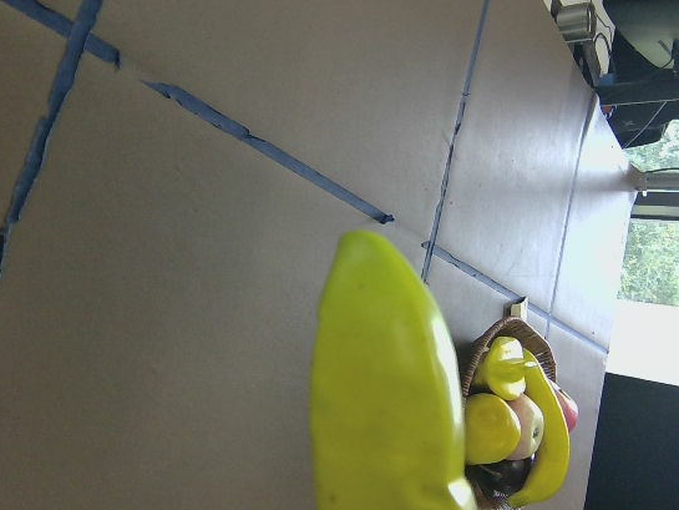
Is the point at (234, 403) nearer to the camera than the point at (466, 278), or the other way round? The point at (234, 403) is closer.
Is the point at (485, 459) nearer to the camera than the point at (415, 408), or the other way round? The point at (415, 408) is closer.
Is the point at (547, 222) nearer to the camera than the point at (242, 404), or the other way round? The point at (242, 404) is closer.
I'd like the distance from the camera to the point at (192, 130). In cm, please. Roughly 36.8 cm.
How far does the point at (485, 459) sit from the point at (547, 222) in cm? Somewhere around 40.3 cm.
